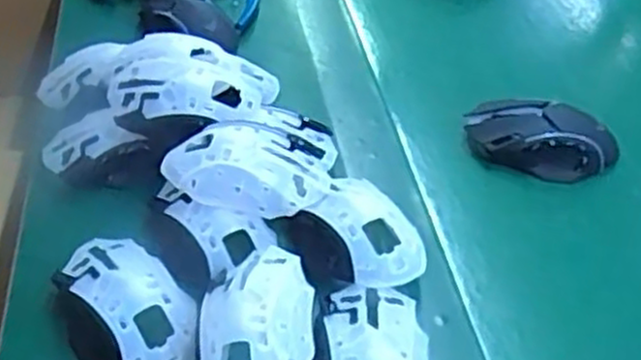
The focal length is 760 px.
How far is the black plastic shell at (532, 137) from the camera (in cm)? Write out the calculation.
Opposite edges: (464, 131), (619, 149)
Real size: about 12.4 cm
Size in the image = sqrt((619 - 464)^2 + (149 - 131)^2) = 156 px
Depth = focal length * real size / size in the image = 760 * 12.4 / 156 = 60.4 cm
